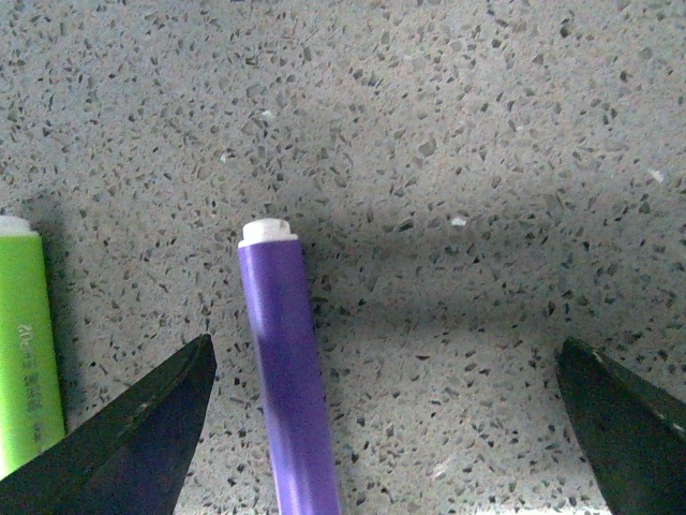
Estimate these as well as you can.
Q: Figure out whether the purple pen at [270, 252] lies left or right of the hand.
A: left
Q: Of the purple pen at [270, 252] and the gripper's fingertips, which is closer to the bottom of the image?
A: the gripper's fingertips
